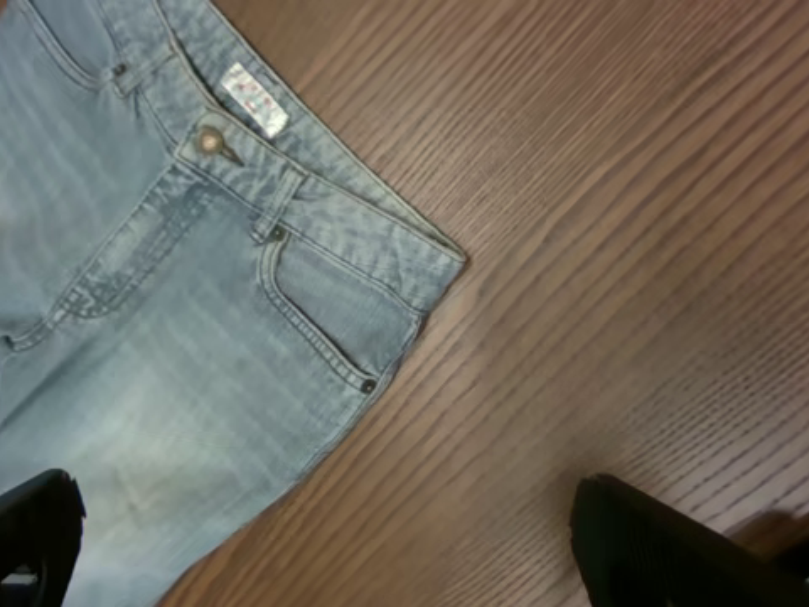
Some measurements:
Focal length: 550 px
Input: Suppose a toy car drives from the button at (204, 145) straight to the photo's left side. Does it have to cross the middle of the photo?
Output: no
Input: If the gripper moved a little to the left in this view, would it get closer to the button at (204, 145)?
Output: yes
